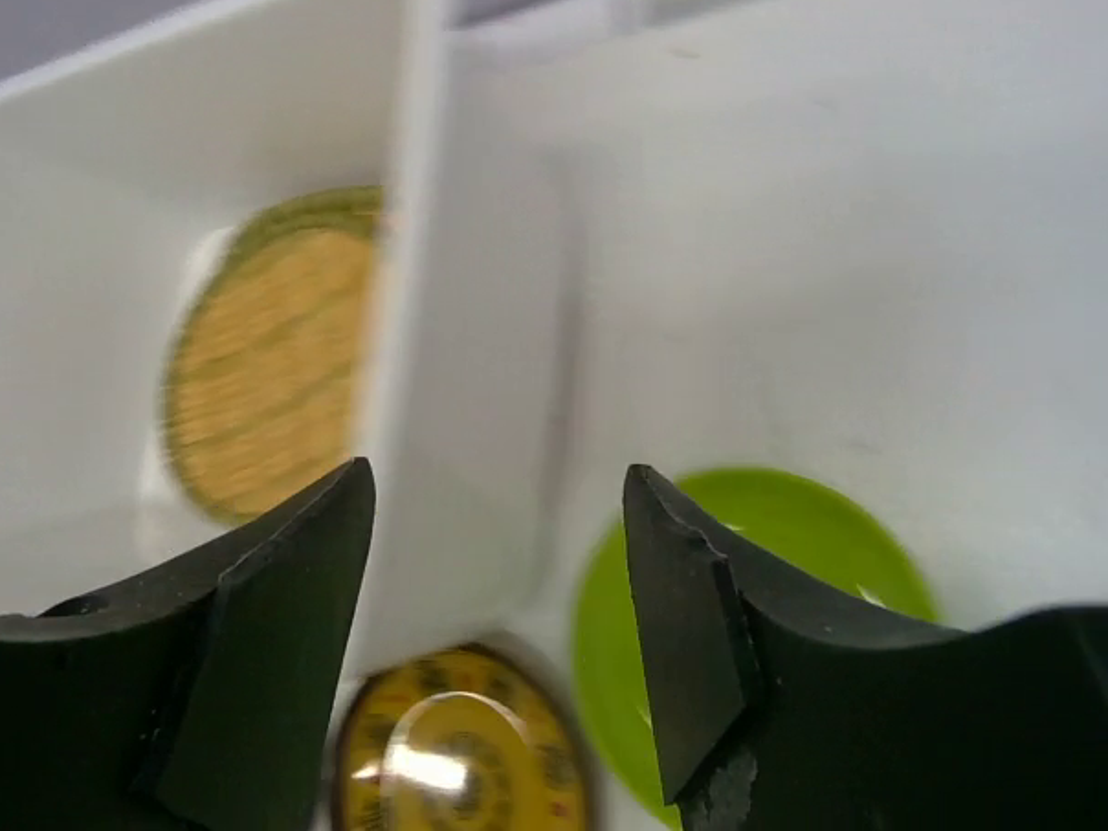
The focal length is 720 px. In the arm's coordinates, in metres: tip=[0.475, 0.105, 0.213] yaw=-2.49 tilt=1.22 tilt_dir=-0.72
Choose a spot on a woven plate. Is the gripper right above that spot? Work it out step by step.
Woven plate: pixel (270, 391)
Spot straight below the gripper: (729, 548)
Offset right in the image ≈ -0.229 m
Offset up in the image ≈ 0.088 m
Image right, in the arm's axes = (cos(yaw), sin(yaw)) = (cos(-2.49), sin(-2.49)) = (-0.795, -0.606)
Image up, in the arm's axes = (-sin(yaw), cos(yaw)) = (0.606, -0.795)
Move = offset right × image right + offset up × image up = -0.229 × (-0.795, -0.606) + 0.088 × (0.606, -0.795) = (0.235, 0.069) m
New position = tip + move = (0.475, 0.105) + (0.235, 0.069) = (0.710, 0.174) m
Length of the move = √(0.235² + 0.069²) = 0.245 m
Lined up (within 0.02 m)? 0.245 ≥ 0.02, so no
